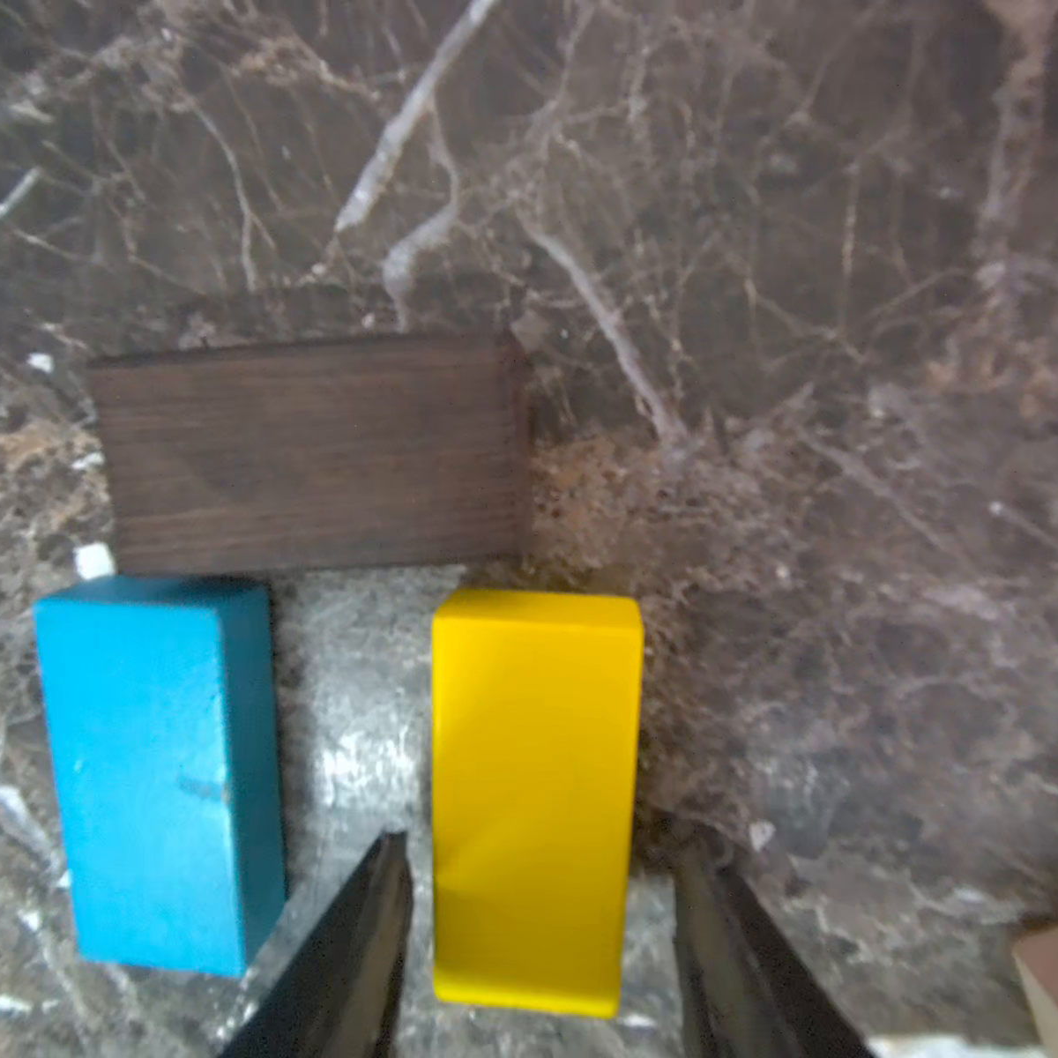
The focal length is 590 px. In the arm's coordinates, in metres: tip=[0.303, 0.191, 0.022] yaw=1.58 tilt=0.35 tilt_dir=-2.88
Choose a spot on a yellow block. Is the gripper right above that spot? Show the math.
Yellow block: at (538, 734)
Spot straight below the gripper: (542, 869)
Error right in the picture ≈ 0.000 m
Error up in the picture ≈ 0.025 m
Picture right, in the arm's axes = (cos(yaw), sin(yaw)) = (cos(1.58), sin(1.58)) = (-0.009, 1.000)
Picture up, in the arm's axes = (-sin(yaw), cos(yaw)) = (-1.000, -0.009)
Move = error right · picture right + error up · picture up = 0.000 · (-0.009, 1.000) + 0.025 · (-1.000, -0.009) = (-0.025, 0.000) m
New position = tip + move = (0.303, 0.191) + (-0.025, 0.000) = (0.278, 0.191) m
Length of the move = √((-0.025)² + 0.000²) = 0.025 m
Lined up (within 0.02 m)? 0.025 ≥ 0.02, so no
